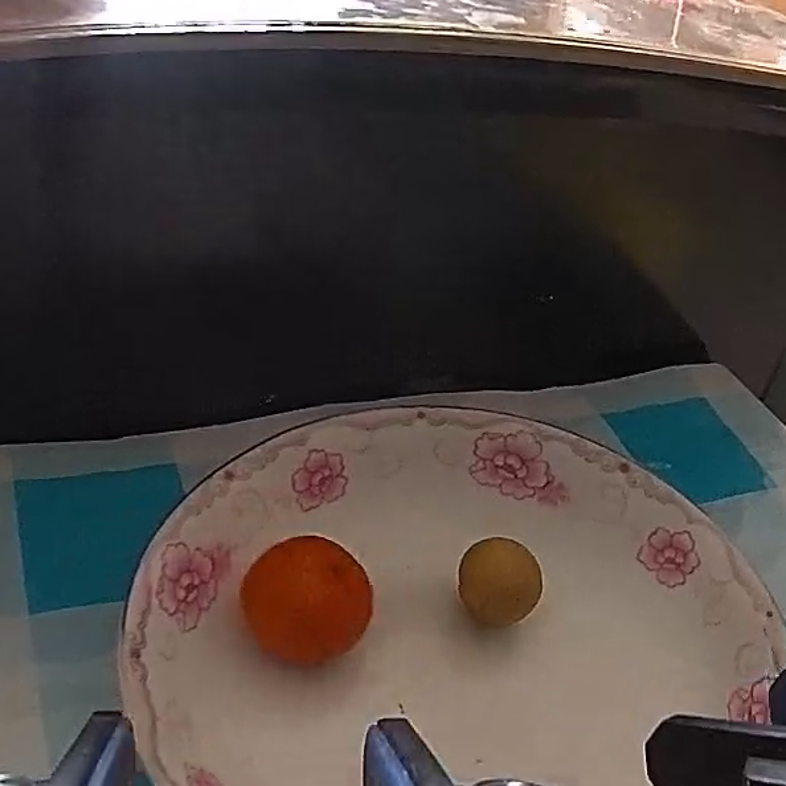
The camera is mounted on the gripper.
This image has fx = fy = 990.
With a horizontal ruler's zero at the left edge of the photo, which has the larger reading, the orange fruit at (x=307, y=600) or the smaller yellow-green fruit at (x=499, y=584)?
The smaller yellow-green fruit.
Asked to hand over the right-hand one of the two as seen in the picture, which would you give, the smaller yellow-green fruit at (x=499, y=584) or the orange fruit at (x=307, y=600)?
The smaller yellow-green fruit.
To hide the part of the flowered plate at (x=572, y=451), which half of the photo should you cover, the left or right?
Right.
